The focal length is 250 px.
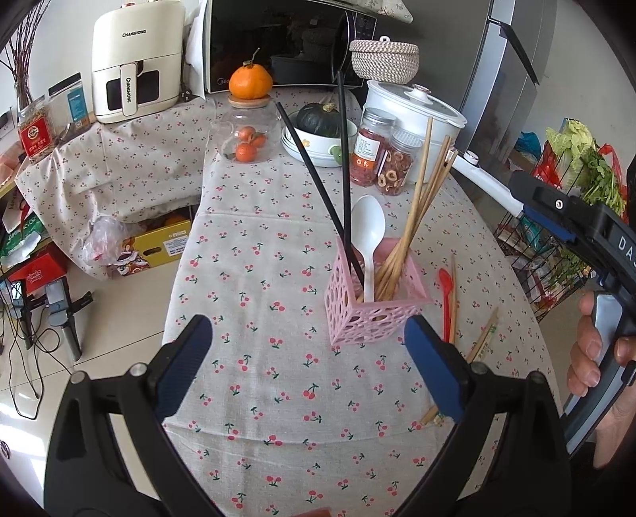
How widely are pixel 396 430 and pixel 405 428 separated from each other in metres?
0.011

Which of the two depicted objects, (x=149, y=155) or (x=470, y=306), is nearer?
(x=470, y=306)

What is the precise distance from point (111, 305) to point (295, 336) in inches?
23.87

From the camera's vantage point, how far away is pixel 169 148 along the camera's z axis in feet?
1.581

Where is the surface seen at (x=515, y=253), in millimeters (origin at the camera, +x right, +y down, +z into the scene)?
(564, 8, 483)

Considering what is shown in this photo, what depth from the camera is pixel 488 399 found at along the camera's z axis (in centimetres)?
5.0

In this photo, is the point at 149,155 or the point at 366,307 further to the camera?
the point at 149,155

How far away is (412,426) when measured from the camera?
0.195 m

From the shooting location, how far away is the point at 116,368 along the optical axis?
421 mm

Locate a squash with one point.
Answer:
[317, 121]

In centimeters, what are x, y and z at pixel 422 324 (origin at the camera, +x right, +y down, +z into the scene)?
(5.1, 3.3, 9.6)

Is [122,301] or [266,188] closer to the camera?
[266,188]

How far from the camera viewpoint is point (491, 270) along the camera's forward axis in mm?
361

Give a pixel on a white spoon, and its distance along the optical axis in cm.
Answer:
(368, 235), 21.9 cm

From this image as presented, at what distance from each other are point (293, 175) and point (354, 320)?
31.8 cm

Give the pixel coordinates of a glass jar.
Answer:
(247,135)

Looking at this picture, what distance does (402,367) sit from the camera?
0.244 metres

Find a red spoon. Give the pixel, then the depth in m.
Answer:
[446,294], 0.314 m

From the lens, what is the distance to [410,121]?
0.378 m

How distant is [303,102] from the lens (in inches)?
23.69

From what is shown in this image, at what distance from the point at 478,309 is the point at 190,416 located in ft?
1.342

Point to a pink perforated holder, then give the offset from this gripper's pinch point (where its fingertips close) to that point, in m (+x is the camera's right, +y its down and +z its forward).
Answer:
(378,314), offset (0.062, 0.021, 0.071)
